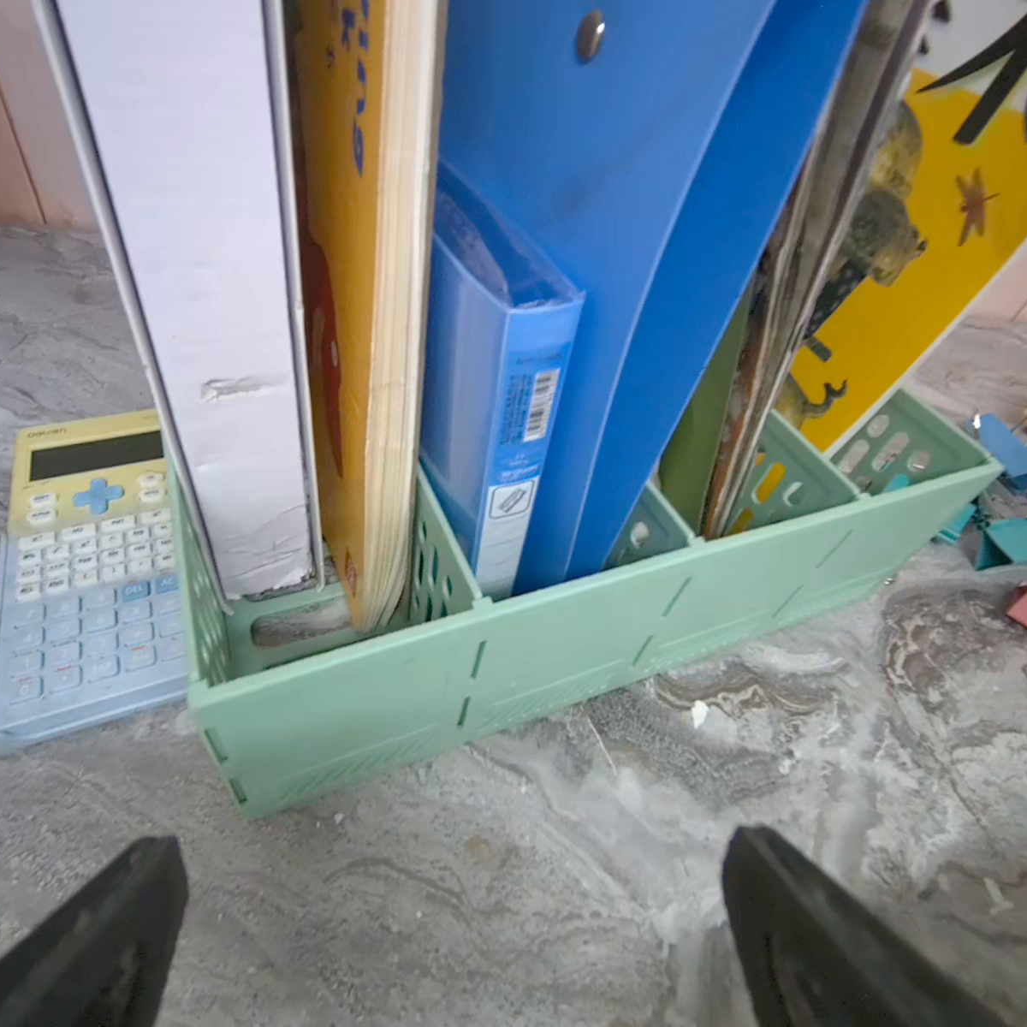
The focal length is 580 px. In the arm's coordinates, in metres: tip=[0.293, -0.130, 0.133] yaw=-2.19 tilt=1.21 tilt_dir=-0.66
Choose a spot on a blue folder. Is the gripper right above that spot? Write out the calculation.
Blue folder: pixel (636, 155)
Spot straight below the gripper: (410, 965)
Offset right in the picture ≈ 0.029 m
Offset up in the picture ≈ 0.101 m
Picture right, in the arm's axes = (cos(yaw), sin(yaw)) = (cos(-2.19), sin(-2.19)) = (-0.580, -0.814)
Picture up, in the arm's axes = (-sin(yaw), cos(yaw)) = (0.814, -0.580)
Move = offset right × picture right + offset up × picture up = 0.029 × (-0.580, -0.814) + 0.101 × (0.814, -0.580) = (0.065, -0.082) m
Goal = tip + move = (0.293, -0.130) + (0.065, -0.082) = (0.358, -0.212) m
Length of the move = √(0.065² + (-0.082)²) = 0.105 m
Lined up (within 0.02 m)? 0.105 ≥ 0.02, so no
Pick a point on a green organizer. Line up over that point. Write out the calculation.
Green organizer: pixel (317, 711)
Spot straight below the gripper: (410, 965)
Offset right in the picture ≈ -0.033 m
Offset up in the picture ≈ 0.048 m
Picture right, in the arm's axes = (cos(yaw), sin(yaw)) = (cos(-2.19), sin(-2.19)) = (-0.580, -0.814)
Picture up, in the arm's axes = (-sin(yaw), cos(yaw)) = (0.814, -0.580)
Move = offset right × picture right + offset up × picture up = -0.033 × (-0.580, -0.814) + 0.048 × (0.814, -0.580) = (0.058, -0.001) m
Goal = tip + move = (0.293, -0.130) + (0.058, -0.001) = (0.351, -0.131) m
Length of the move = √(0.058² + (-0.001)²) = 0.058 m
Lined up already (within 0.02 m)? 0.058 ≥ 0.02, so no
